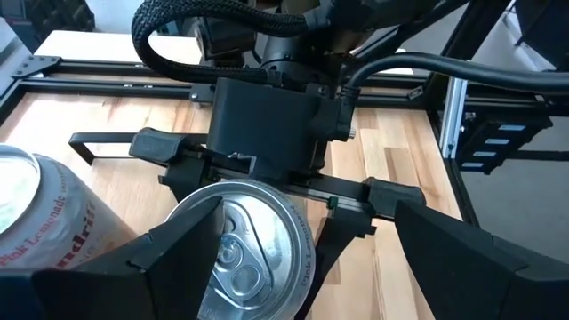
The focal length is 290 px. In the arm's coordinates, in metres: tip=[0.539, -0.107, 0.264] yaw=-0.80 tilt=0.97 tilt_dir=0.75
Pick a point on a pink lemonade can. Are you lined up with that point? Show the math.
Pink lemonade can: at (44, 221)
Where the gripper would land, going straight down: (289, 316)
Gap right in the image ≈ -0.113 m
Gap up in the image ≈ 0.003 m
Image right, in the arm's axes = (cos(yaw), sin(yaw)) = (cos(-0.80), sin(-0.80)) = (0.697, -0.717)
Image up, in the arm's axes = (-sin(yaw), cos(yaw)) = (0.717, 0.697)
Move = gap right · image right + gap up · image up = -0.113 · (0.697, -0.717) + 0.003 · (0.717, 0.697) = (-0.077, 0.083) m
Goal = tip + move = (0.539, -0.107) + (-0.077, 0.083) = (0.462, -0.024) m
Length of the move = √((-0.077)² + 0.083²) = 0.113 m
Lined up (within 0.02 m)? 0.113 ≥ 0.02, so no
